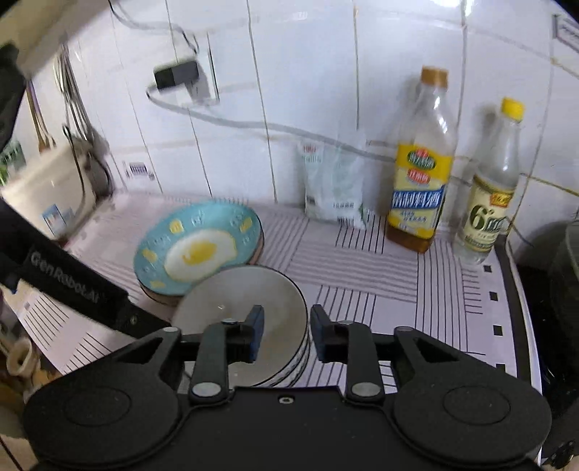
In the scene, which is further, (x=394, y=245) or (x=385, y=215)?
(x=385, y=215)

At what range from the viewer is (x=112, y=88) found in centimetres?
41.4

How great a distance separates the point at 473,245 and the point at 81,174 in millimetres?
827

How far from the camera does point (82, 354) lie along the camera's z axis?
285mm

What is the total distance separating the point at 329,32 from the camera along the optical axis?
10.55 inches

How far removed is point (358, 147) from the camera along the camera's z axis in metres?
0.348

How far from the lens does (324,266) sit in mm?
364

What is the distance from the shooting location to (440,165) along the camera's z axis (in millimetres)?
270

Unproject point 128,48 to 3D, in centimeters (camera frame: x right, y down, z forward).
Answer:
(-30.7, -39.1, 34.1)

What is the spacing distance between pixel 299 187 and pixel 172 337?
1.327ft

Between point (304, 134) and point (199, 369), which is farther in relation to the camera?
point (304, 134)

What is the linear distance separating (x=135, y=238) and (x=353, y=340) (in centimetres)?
49.5

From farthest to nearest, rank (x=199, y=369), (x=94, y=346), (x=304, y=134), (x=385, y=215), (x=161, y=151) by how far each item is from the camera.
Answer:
(x=161, y=151), (x=385, y=215), (x=304, y=134), (x=94, y=346), (x=199, y=369)

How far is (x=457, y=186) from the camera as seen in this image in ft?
1.149

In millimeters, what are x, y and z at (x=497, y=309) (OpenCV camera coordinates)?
(279, 79, 272)

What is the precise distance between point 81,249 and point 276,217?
43.9 centimetres

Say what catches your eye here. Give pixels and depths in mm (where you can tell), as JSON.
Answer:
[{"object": "clear bottle", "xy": [488, 195]}, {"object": "white appliance", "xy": [46, 192]}, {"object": "white bag", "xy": [332, 188], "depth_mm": 377}, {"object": "yellow-labelled bottle", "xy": [421, 174], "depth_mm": 292}]

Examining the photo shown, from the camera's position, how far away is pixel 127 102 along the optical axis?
433 millimetres
